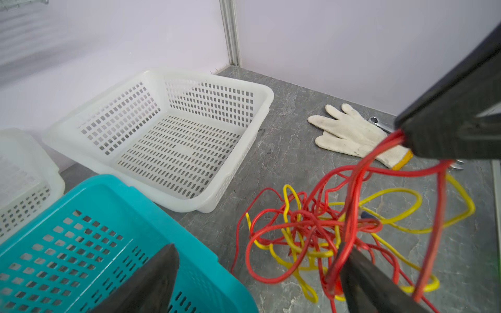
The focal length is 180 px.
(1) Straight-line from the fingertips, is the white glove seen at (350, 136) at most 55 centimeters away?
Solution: yes
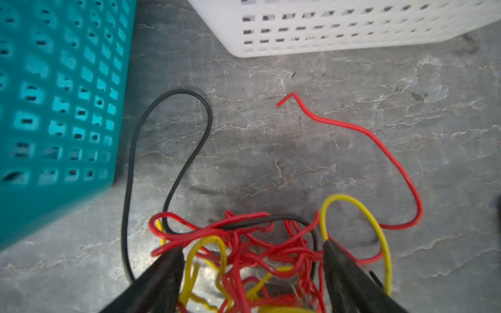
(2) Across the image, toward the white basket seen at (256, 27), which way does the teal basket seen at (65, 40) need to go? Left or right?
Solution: right
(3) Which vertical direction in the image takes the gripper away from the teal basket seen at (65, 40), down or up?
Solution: down
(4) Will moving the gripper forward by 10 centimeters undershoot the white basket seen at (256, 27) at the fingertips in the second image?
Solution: no
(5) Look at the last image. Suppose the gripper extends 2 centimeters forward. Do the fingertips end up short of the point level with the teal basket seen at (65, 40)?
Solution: yes
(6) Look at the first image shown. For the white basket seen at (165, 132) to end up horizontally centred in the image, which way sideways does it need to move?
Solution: right
